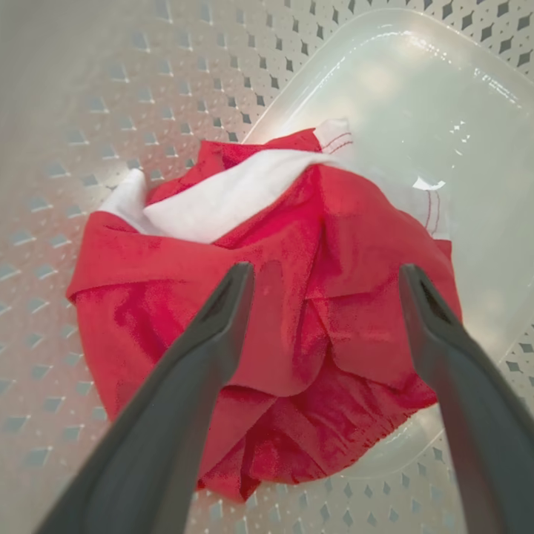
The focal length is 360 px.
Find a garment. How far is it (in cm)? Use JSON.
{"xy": [317, 334], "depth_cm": 15.3}
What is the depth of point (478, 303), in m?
0.225
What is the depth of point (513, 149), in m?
0.220
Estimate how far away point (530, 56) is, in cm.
18.4
